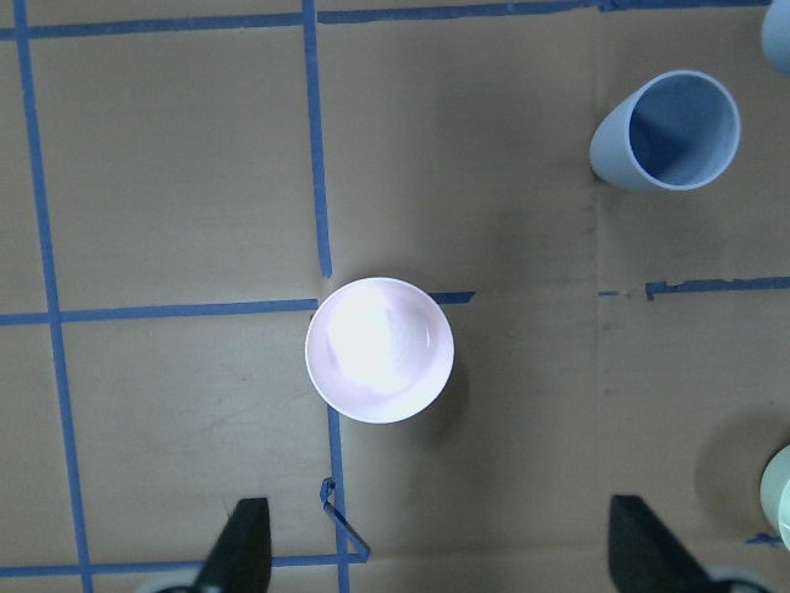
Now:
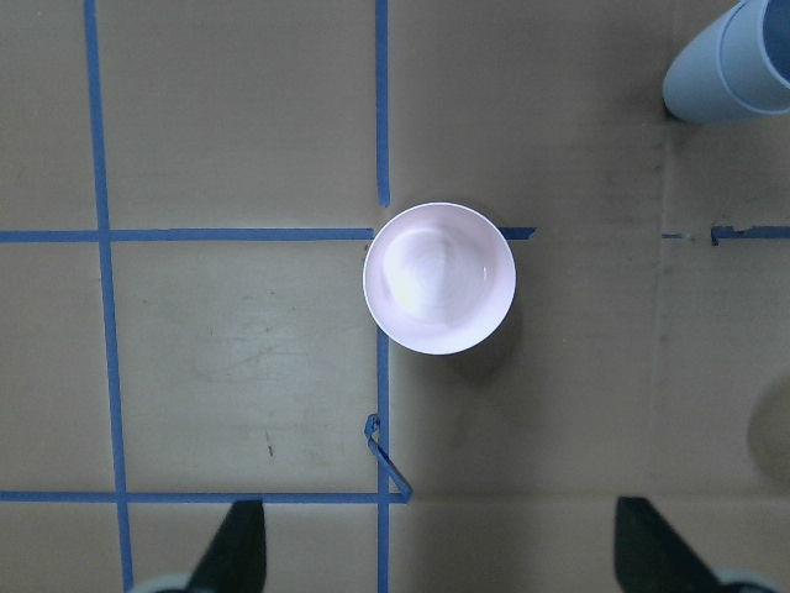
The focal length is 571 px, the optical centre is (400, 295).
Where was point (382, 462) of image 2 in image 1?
[338, 524]
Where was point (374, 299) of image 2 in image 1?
[319, 372]
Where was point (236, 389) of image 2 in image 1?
[192, 460]
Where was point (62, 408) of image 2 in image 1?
[22, 485]
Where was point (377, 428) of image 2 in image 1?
[332, 491]
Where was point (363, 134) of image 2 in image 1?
[302, 208]
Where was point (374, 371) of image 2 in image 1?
[326, 436]
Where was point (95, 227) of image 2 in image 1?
[45, 309]
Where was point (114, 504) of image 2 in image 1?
[78, 576]
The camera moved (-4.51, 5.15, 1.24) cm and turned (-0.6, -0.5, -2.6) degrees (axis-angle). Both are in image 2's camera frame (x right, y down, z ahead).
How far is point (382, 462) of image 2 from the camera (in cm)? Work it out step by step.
Same point in image 1: (338, 524)
Lens distortion: small
Corrected for the turn = (338, 524) rotated by (0.6, 0.5, 2.6) degrees = (333, 514)
Disparity in y = 514 - 462 = 52 px
Pixels from centre = 514 - 295 = 219 px
Depth = (focal length * move down - pixels from centre * move ahead) / disparity = (571 * 5.15 - 219 * 1.24) / 52 = (2940.65 - 271.56) / 52 = 2669.09 / 52 = 51.3 cm
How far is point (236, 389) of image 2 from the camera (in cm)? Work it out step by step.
Same point in image 1: (192, 460)
Lens distortion: small
Corrected for the turn = (192, 460) rotated by (0.6, 0.5, 2.6) degrees = (191, 444)
Disparity in y = 444 - 389 = 55 px
Pixels from centre = 444 - 295 = 149 px
Depth = (focal length * move down - pixels from centre * move ahead) / disparity = (571 * 5.15 - 149 * 1.24) / 55 = (2940.65 - 184.76) / 55 = 2755.89 / 55 = 50.1 cm
